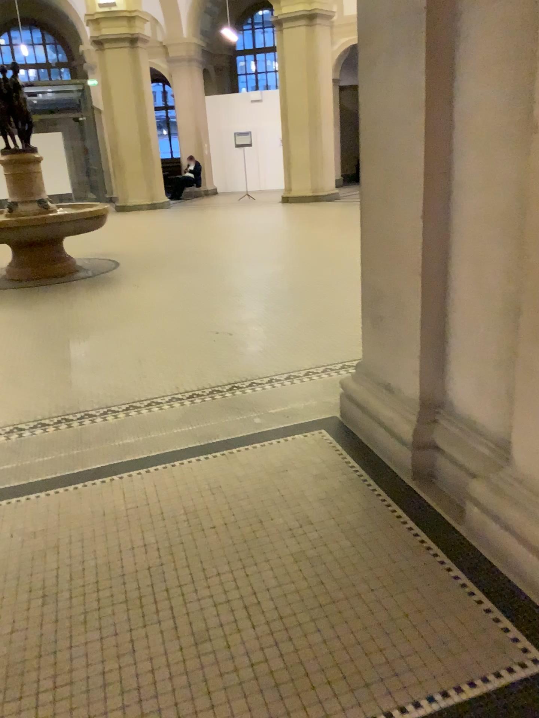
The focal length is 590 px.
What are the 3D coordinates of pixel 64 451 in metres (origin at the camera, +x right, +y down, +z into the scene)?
(-1.01, 0.50, 2.95)

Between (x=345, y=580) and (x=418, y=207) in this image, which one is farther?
(x=418, y=207)

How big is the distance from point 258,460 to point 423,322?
983mm

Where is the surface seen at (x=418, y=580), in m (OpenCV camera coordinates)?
(0.49, 0.74, 1.92)

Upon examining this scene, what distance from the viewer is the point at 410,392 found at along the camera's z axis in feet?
8.44

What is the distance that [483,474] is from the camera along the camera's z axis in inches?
82.0

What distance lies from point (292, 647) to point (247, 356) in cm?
258

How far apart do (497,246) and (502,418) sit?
596 mm

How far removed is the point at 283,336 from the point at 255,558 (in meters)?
2.54

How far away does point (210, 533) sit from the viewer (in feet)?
7.34

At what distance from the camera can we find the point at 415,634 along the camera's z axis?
1715 mm

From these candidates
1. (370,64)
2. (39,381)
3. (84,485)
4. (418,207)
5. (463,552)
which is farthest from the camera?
(39,381)

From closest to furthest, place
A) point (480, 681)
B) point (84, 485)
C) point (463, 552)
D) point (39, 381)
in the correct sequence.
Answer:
1. point (480, 681)
2. point (463, 552)
3. point (84, 485)
4. point (39, 381)

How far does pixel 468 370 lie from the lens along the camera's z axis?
228cm

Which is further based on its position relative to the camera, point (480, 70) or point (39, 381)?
point (39, 381)

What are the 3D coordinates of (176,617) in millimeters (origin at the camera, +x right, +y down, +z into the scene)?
(-284, 826, 1843)

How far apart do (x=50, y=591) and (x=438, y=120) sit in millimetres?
2122

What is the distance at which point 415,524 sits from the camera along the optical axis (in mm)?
2195

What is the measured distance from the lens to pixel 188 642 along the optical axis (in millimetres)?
1744

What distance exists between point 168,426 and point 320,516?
117 cm

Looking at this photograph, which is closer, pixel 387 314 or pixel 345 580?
pixel 345 580

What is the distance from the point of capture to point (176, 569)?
2.06m

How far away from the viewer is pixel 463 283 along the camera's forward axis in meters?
2.24
